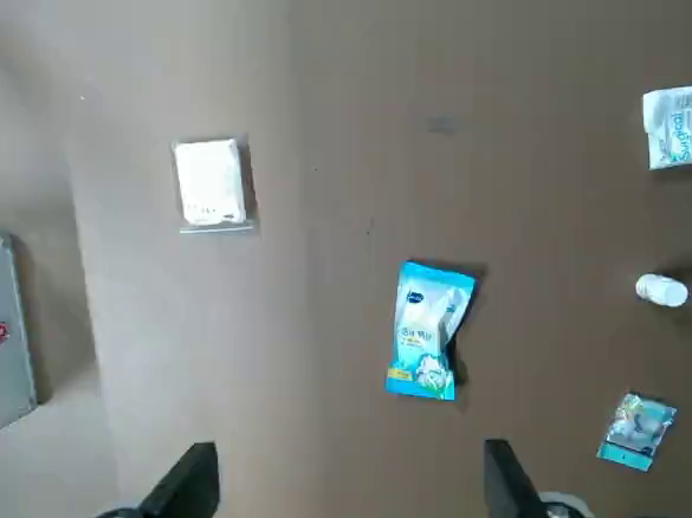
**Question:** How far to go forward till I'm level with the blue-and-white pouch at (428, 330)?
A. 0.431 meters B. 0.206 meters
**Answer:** A

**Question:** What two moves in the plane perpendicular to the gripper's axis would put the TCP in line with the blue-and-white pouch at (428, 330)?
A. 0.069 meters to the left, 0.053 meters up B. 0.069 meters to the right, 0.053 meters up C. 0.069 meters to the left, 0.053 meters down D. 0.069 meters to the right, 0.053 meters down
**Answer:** D

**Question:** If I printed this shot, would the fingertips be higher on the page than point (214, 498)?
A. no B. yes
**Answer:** B

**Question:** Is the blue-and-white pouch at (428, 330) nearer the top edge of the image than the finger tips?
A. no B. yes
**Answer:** B

